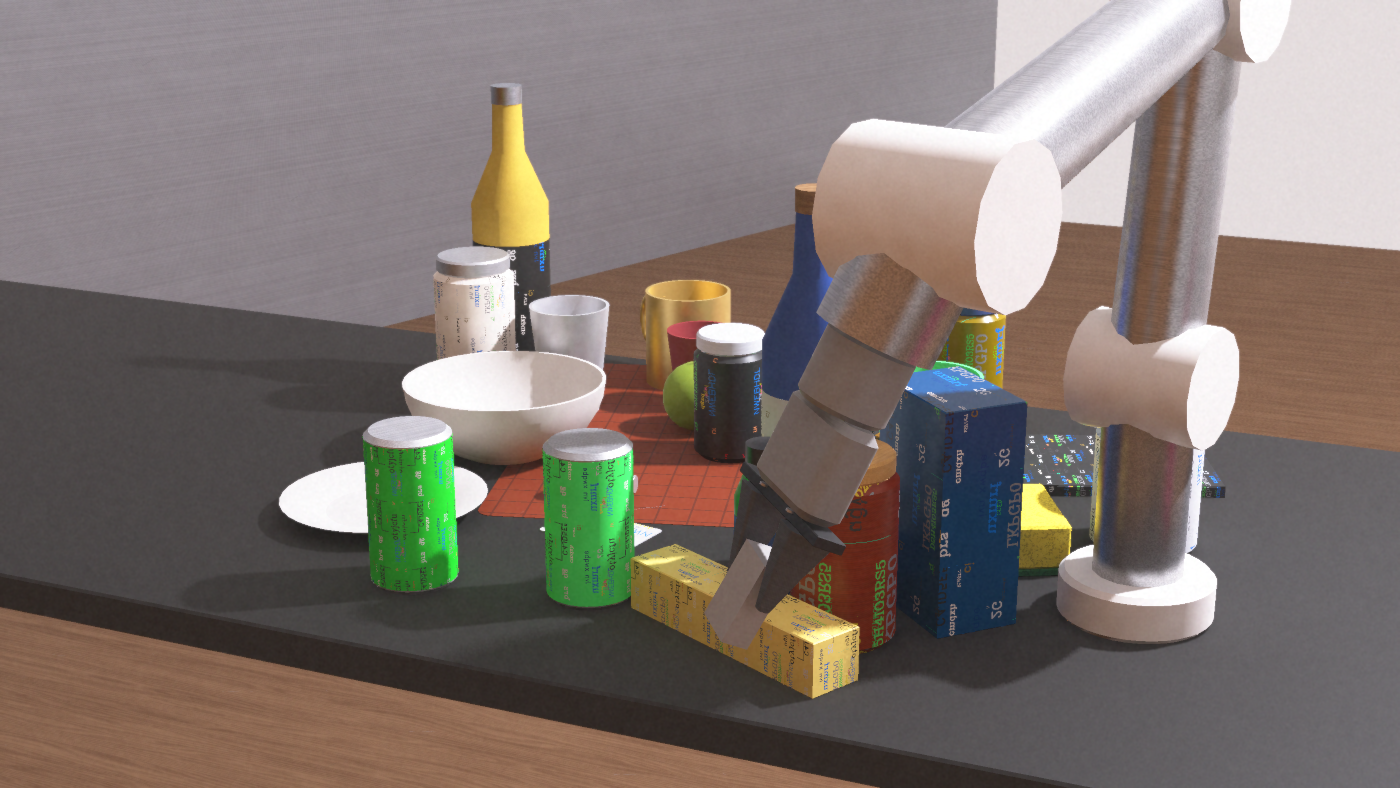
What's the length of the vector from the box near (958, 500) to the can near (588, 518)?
26 cm

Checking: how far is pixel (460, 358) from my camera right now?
179 cm

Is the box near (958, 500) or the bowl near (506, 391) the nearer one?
the box

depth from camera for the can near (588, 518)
137 cm

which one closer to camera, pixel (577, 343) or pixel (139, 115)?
pixel (577, 343)

